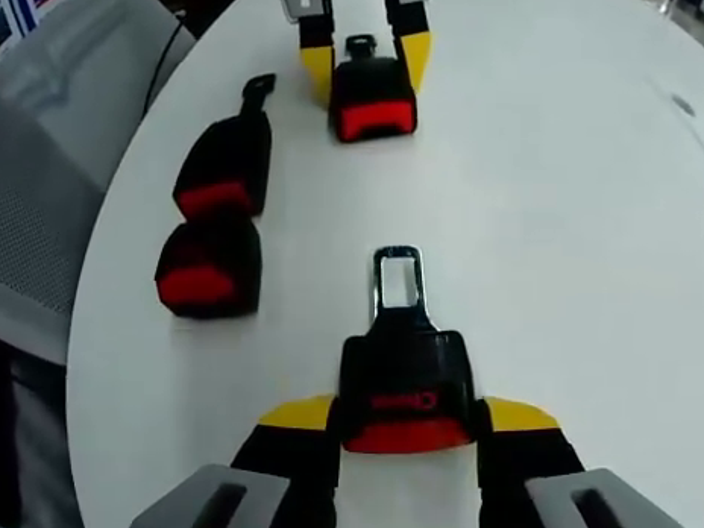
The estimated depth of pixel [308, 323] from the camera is 15 cm.
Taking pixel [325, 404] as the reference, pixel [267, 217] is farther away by 8 cm.
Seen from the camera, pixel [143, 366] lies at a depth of 15 cm.
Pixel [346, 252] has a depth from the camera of 17 cm.
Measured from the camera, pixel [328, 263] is 17 cm away.
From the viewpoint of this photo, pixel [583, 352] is 13 cm away.
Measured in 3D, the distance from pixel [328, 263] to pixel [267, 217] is 5 cm.
